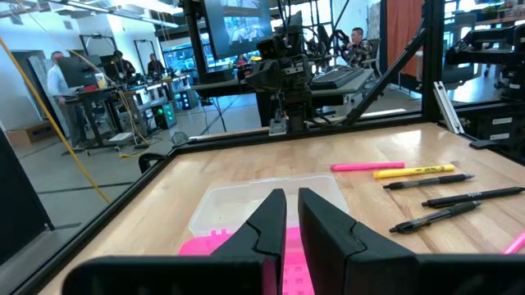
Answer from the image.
<question>if the hand moves 60cm straight ahead, does it still fall short of the yellow pen seen at (396,172)</question>
<answer>No.</answer>
<question>How far are the tips of the gripper jaws from the pink pencil seen at (341,167)? I need it in cm.</question>
<answer>44.0cm.</answer>
<question>From the wrist camera view, is the yellow pen seen at (396,172) on the gripper's left side?</question>
<answer>No.</answer>
